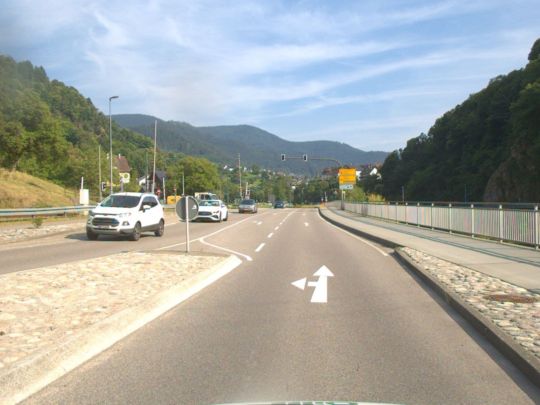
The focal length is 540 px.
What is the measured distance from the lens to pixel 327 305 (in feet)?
26.1

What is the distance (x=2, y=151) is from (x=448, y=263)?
178 feet

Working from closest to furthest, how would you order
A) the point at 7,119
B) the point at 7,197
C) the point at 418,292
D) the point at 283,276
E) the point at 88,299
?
the point at 88,299
the point at 418,292
the point at 283,276
the point at 7,197
the point at 7,119

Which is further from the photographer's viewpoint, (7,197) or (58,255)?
(7,197)

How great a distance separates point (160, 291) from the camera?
792 cm

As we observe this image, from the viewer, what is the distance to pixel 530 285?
29.3 feet

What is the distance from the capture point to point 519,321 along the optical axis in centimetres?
632

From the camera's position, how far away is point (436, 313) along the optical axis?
754 centimetres

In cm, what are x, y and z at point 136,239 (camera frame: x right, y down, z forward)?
(-474, 124, 1948)

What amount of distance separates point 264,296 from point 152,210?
42.0ft

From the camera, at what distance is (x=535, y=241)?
1470 centimetres

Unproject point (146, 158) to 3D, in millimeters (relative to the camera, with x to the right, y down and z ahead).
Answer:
(-15585, -5303, 69077)

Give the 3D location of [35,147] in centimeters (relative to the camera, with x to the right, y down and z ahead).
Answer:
(-2511, -560, 5907)

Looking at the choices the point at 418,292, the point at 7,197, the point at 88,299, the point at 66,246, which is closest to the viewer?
the point at 88,299

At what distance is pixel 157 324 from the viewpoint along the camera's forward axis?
6555 mm

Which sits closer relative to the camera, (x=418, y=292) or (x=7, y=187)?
(x=418, y=292)

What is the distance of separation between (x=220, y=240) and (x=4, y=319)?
14.1 meters

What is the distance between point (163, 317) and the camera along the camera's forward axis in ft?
22.4

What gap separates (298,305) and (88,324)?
319 centimetres

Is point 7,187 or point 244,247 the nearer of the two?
point 244,247

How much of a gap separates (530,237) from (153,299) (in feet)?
38.5

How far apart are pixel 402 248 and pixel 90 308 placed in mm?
11015

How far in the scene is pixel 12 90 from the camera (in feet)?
179
